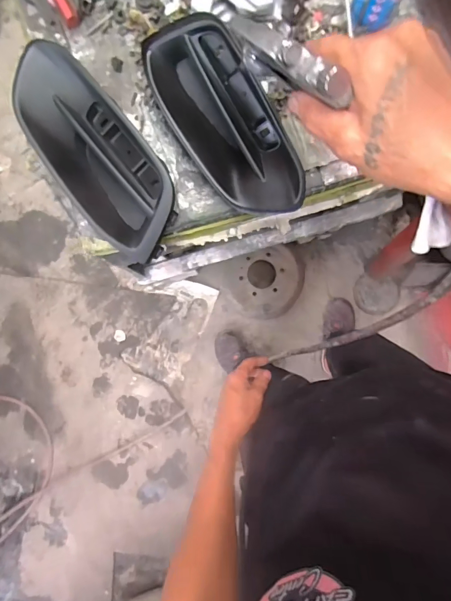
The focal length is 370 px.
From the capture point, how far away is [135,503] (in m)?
1.379

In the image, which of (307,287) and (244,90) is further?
(307,287)

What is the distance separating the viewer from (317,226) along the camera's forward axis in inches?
33.89

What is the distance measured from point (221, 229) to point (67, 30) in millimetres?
377

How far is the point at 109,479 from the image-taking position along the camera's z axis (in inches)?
54.25

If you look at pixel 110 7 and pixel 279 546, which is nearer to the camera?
pixel 279 546

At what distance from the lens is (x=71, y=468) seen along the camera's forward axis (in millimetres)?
1394

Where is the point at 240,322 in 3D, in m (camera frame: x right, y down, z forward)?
(0.050, 0.077, 1.273)

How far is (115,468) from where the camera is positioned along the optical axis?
137.2 cm

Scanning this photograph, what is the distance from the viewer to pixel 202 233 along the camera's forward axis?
601 mm

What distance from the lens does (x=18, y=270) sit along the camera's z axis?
1353mm

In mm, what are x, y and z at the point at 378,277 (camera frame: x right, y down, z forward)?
(514, -79, 1255)

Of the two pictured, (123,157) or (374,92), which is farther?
(123,157)

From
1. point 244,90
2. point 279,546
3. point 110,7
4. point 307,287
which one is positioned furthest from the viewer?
point 307,287

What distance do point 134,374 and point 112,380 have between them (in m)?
0.082

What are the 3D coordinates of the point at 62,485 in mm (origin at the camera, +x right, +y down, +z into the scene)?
(-610, 690, 1397)

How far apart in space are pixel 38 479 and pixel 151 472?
421 mm

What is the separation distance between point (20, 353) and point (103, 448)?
0.463m

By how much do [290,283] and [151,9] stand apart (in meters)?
0.879

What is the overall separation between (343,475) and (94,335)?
120.5 centimetres

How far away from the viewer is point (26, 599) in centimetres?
141.4

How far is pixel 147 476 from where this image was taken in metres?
1.378

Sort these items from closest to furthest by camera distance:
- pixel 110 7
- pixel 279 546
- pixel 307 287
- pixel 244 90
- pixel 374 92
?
pixel 374 92
pixel 279 546
pixel 244 90
pixel 110 7
pixel 307 287
